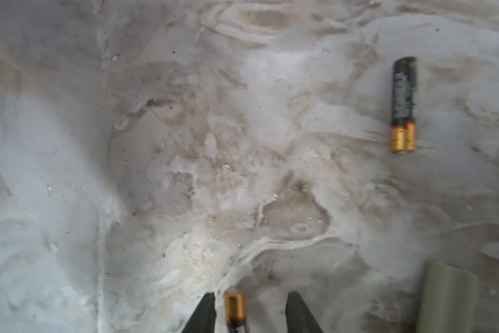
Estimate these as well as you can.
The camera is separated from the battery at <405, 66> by 10.4 cm.
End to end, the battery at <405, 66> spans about 4.4 cm.
